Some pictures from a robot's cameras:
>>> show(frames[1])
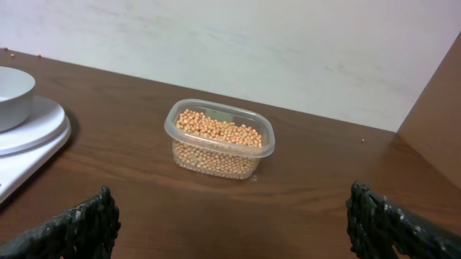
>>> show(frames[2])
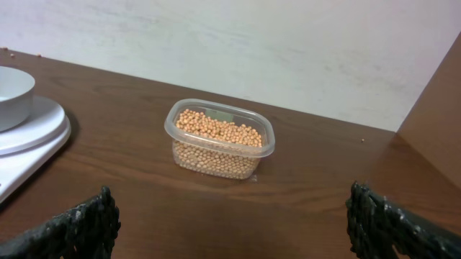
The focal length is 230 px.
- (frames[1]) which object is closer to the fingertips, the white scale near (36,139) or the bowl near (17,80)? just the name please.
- the white scale
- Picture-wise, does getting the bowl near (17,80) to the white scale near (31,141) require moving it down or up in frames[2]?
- down
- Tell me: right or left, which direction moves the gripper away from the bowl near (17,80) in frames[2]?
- right
